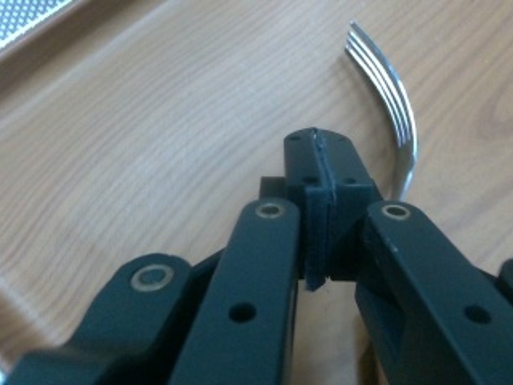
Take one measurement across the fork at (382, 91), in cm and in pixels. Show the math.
True size ≈ 6.0 cm
Edge pixels: (363, 31), (411, 182)
Size in the image = √((411 − 363)² + (182 − 31)²) = 158 px
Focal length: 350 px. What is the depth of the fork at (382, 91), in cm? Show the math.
Distance = focal length × true size ÷ size in the image = 350 × 6.0 ÷ 158 = 13.3 cm
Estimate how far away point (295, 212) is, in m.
0.08
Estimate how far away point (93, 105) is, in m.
0.11
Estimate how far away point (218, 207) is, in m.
0.12
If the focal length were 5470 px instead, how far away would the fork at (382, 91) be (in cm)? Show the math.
Distance = focal length × true size ÷ size in the image = 5470 × 6.0 ÷ 158 = 207.7 cm
